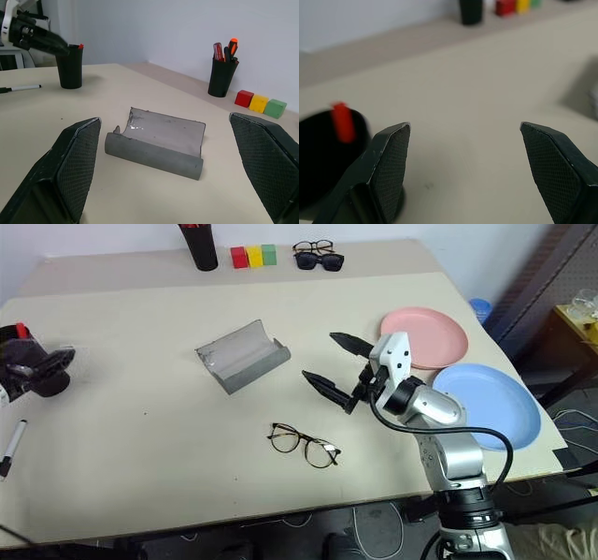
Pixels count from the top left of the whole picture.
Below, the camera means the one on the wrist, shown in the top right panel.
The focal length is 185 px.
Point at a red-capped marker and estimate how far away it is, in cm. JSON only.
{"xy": [343, 122], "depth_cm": 14.0}
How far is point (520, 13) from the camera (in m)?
0.49
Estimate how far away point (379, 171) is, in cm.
6.3
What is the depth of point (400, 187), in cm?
8.3
